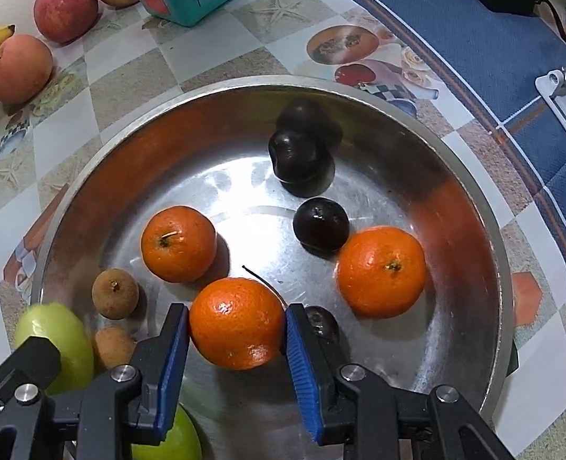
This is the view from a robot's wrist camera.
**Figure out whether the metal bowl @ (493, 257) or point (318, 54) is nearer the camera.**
the metal bowl @ (493, 257)

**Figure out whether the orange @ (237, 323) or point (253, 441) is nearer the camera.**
the orange @ (237, 323)

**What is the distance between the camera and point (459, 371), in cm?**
around 12.2 cm

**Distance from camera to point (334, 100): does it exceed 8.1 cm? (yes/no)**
yes

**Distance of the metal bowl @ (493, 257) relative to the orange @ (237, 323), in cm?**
around 10.9 cm

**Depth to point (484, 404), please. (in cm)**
around 10.1 cm

